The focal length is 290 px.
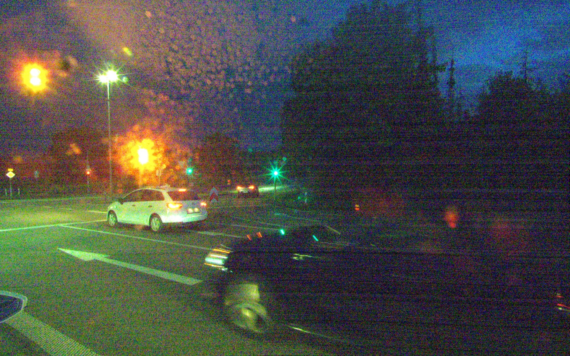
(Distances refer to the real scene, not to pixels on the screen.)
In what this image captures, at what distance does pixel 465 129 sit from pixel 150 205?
55.1ft

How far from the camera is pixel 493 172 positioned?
48.3 feet

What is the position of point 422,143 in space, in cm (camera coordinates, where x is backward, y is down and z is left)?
(-1632, -218, -769)

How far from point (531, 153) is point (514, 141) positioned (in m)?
2.44

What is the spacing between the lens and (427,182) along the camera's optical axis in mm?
16749

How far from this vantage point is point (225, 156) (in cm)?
6829

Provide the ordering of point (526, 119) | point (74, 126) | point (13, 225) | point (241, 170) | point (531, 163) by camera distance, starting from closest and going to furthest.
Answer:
point (13, 225) → point (531, 163) → point (526, 119) → point (74, 126) → point (241, 170)

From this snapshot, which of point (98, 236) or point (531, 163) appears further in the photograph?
point (531, 163)

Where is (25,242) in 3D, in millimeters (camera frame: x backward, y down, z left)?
(-7639, 1489, 6805)

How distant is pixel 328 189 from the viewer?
23562 millimetres

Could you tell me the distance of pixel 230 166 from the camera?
6776 cm

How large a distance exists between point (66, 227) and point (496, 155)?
64.6ft

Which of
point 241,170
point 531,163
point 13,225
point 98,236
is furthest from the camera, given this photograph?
point 241,170

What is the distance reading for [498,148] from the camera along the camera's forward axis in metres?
15.1

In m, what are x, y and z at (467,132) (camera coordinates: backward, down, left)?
(-16.40, -2.74, -10.24)

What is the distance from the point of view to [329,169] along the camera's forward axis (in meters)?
25.6

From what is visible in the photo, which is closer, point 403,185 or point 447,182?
point 447,182

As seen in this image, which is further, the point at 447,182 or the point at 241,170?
the point at 241,170

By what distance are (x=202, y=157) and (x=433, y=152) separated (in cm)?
5907

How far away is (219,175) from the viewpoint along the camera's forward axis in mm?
67864

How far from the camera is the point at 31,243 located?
7.60 m

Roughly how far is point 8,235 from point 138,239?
4100mm

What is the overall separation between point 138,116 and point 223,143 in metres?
53.0
